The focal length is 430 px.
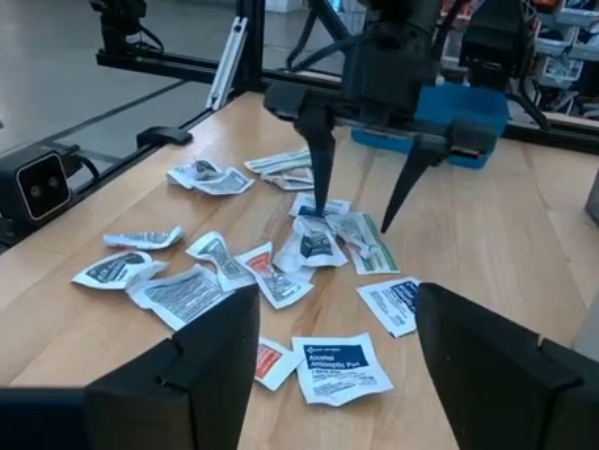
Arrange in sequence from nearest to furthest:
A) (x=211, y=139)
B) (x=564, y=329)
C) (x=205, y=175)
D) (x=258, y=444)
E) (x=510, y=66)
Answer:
(x=258, y=444) → (x=564, y=329) → (x=205, y=175) → (x=211, y=139) → (x=510, y=66)

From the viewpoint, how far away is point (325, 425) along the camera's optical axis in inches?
8.55

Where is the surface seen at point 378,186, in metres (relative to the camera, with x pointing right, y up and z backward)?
(0.083, 0.040, -0.450)

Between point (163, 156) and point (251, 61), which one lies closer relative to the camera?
point (163, 156)

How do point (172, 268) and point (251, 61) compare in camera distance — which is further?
point (251, 61)

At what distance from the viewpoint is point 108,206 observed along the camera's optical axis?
1.206 ft

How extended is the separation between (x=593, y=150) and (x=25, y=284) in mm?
685

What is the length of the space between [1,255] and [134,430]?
1.071 ft

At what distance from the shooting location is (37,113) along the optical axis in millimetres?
2507

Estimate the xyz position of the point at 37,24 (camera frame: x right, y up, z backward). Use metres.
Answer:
(-2.572, 1.967, -4.110)

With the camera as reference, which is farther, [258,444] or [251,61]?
[251,61]

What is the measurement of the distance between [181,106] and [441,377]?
3005mm

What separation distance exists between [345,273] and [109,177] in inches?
9.90

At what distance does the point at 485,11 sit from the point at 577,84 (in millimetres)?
1663

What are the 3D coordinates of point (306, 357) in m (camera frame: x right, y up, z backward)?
(0.004, -0.078, -0.250)

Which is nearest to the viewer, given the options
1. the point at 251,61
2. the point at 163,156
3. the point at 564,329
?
the point at 564,329

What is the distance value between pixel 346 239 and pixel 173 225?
14.5 centimetres

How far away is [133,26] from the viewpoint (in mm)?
696

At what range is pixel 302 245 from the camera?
0.334 m

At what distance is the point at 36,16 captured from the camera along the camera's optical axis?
401.1 cm

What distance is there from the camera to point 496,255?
364 mm

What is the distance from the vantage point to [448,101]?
1.913 feet

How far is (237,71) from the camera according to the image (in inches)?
25.77
